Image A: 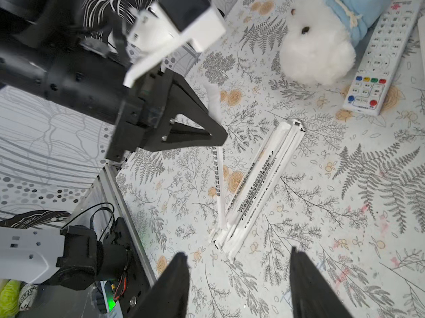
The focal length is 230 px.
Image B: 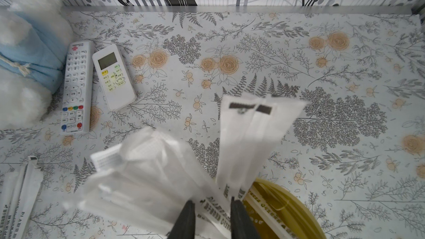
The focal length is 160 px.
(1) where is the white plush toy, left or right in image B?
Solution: left
